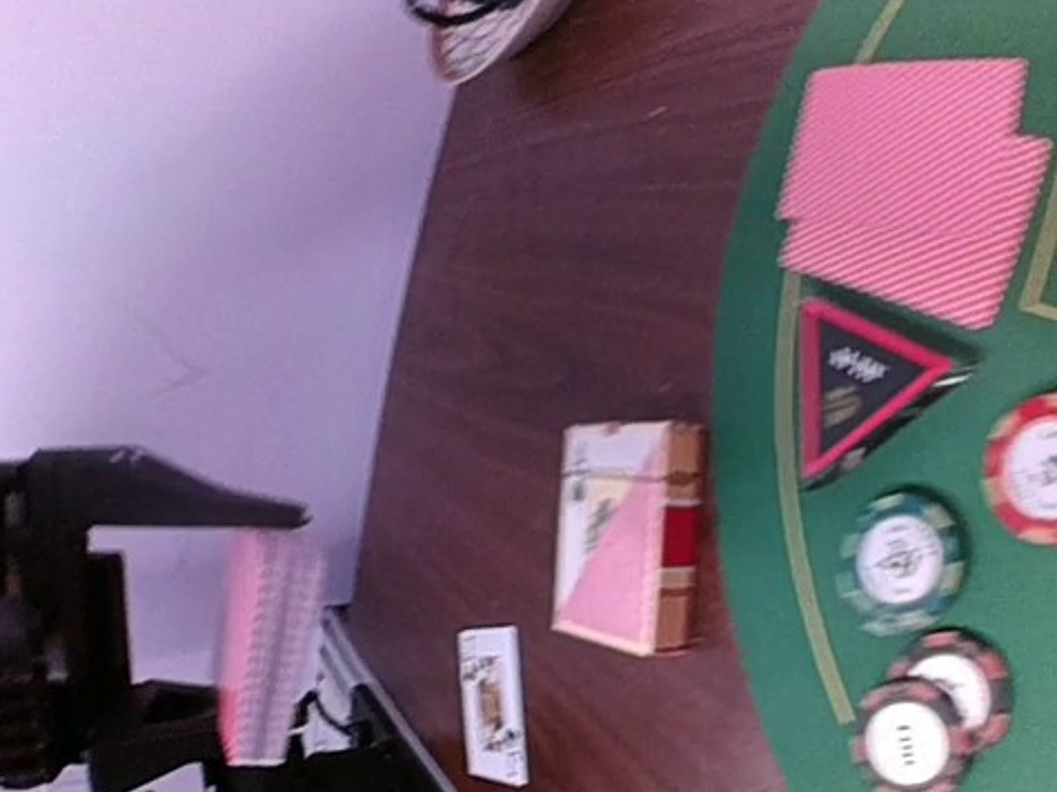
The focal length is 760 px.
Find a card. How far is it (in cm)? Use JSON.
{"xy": [490, 672], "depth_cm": 42.1}
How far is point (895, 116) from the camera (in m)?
0.225
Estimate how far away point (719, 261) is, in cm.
29.5
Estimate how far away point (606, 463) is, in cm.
31.2
